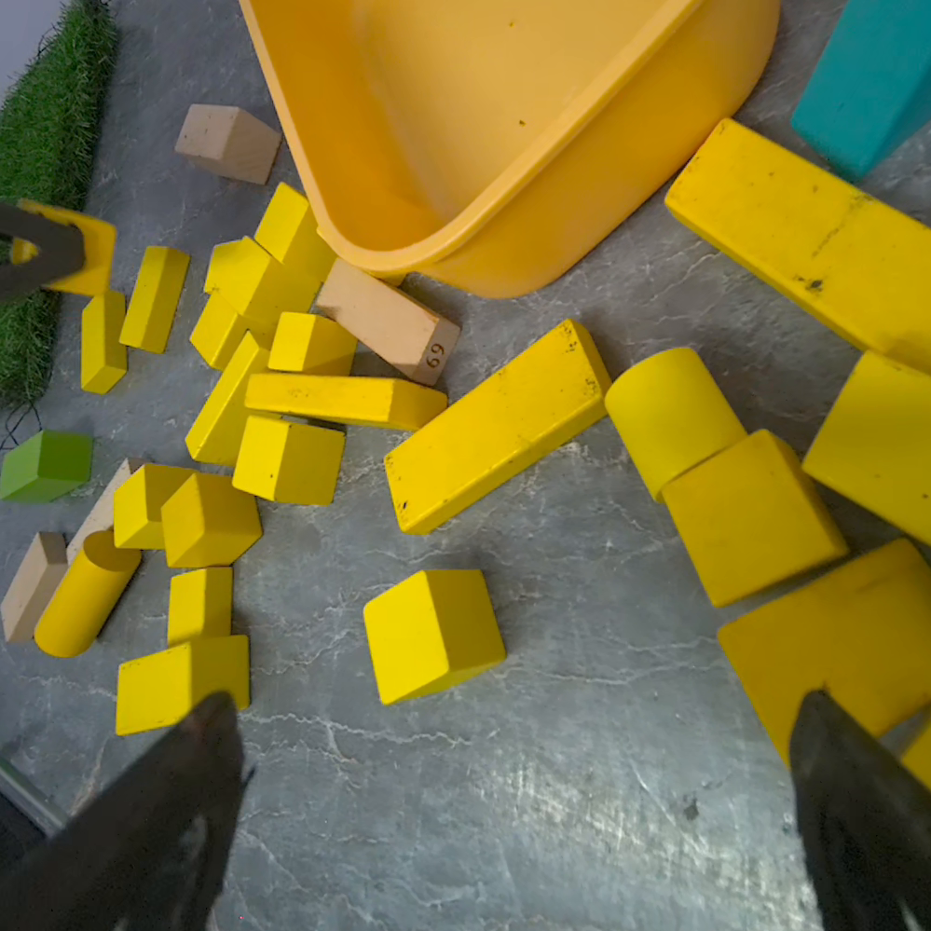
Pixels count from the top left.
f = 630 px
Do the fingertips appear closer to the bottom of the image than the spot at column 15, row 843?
No
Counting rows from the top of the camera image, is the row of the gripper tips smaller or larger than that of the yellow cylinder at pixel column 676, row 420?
Larger
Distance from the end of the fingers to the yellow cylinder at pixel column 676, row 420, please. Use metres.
0.089 metres
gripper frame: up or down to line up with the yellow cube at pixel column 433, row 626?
Down
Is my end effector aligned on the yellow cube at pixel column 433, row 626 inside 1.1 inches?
No
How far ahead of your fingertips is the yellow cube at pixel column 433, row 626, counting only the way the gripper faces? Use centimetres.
7.6 centimetres
